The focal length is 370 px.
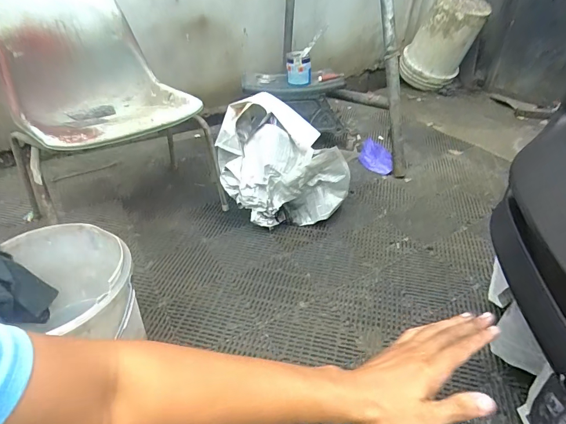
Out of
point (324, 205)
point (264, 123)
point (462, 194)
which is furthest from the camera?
point (462, 194)

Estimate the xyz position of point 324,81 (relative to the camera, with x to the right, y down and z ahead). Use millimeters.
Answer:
(173, -544, 1535)

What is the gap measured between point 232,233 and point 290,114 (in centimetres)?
43.5

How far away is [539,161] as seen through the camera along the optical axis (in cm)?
50.4

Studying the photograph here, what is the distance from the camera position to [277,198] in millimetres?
1185

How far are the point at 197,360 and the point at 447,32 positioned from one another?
2.371 m

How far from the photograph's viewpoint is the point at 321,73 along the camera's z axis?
5.232 ft

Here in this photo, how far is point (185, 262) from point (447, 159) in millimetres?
1234

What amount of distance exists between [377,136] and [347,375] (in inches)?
64.72

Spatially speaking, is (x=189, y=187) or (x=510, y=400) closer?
(x=510, y=400)

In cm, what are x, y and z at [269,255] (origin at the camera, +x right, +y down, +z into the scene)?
(-4.2, 13.7, 116.9)

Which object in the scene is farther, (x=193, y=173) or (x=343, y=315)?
(x=193, y=173)

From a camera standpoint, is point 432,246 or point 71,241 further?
point 432,246

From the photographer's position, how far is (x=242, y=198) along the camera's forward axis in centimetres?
118.7

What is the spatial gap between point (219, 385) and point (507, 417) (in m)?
0.738

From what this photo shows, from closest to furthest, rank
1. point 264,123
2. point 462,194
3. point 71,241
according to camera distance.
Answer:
1. point 71,241
2. point 264,123
3. point 462,194

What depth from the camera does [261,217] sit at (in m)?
1.232

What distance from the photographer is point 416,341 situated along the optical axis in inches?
16.63

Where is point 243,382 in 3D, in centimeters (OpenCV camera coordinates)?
(-3.7, 15.7, 33.9)

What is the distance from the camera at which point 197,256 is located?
1157 millimetres

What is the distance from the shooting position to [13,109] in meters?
1.014

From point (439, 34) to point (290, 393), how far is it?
2.336 meters

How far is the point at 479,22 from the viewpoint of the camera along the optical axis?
2045 mm
